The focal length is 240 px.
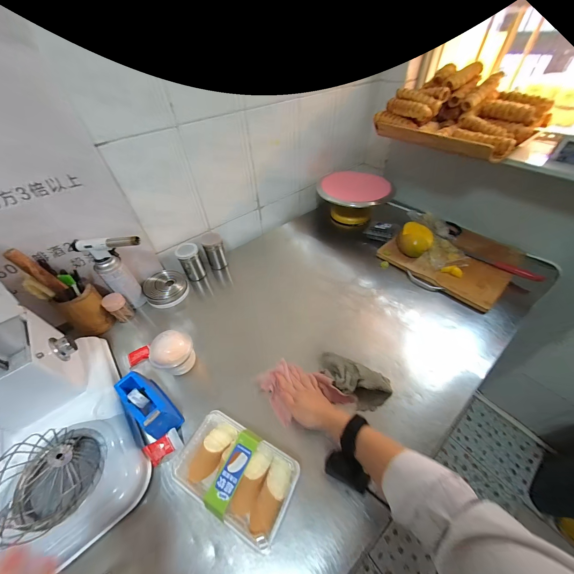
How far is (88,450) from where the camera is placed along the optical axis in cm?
46.0

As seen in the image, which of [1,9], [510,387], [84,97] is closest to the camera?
[1,9]

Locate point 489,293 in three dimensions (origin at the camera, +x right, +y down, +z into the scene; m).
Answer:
(0.570, 0.018, 0.682)

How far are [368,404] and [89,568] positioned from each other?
21.20 inches

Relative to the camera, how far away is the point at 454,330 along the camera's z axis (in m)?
0.651

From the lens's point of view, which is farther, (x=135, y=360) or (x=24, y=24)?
(x=135, y=360)

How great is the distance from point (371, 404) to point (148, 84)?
838 millimetres

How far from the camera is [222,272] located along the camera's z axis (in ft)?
2.821

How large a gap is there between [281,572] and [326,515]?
0.099 meters

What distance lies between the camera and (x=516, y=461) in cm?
105.5

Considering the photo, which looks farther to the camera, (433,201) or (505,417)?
(505,417)

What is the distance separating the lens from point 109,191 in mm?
570

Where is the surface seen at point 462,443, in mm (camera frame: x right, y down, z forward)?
(805, 721, 1111)

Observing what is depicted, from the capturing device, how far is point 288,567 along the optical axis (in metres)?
0.380

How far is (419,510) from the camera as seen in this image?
0.287m

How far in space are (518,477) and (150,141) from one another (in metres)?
1.795

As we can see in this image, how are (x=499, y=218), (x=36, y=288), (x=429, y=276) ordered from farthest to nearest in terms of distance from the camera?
(x=499, y=218) → (x=429, y=276) → (x=36, y=288)

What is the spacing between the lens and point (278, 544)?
1.298 feet

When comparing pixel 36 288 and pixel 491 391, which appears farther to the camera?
pixel 491 391

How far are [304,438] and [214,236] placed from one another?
0.590m

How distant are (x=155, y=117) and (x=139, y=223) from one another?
0.258 m

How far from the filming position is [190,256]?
0.726m

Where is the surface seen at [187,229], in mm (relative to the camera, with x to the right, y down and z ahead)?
(-311, -179, 758)
